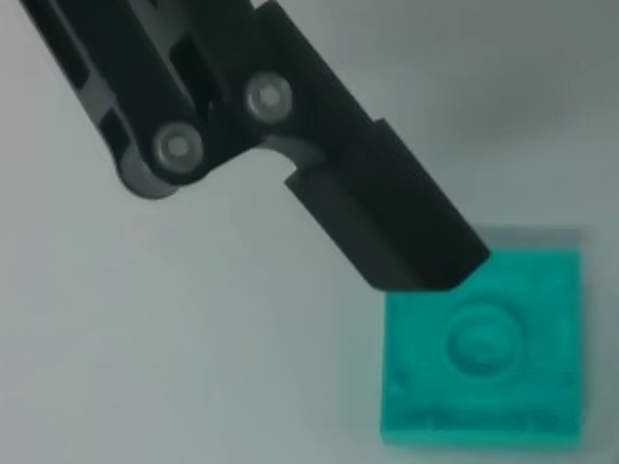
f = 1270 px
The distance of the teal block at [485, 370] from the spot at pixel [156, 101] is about 3.4 inches.
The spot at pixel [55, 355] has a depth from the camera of 8.4 inches.
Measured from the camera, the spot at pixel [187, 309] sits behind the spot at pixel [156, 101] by 3.3 inches.
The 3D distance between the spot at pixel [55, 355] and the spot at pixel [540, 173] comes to 3.4 inches.
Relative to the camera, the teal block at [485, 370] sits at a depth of 7.8 inches.
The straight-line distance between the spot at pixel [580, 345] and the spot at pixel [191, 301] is 2.6 inches.
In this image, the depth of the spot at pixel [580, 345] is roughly 7.8 inches.
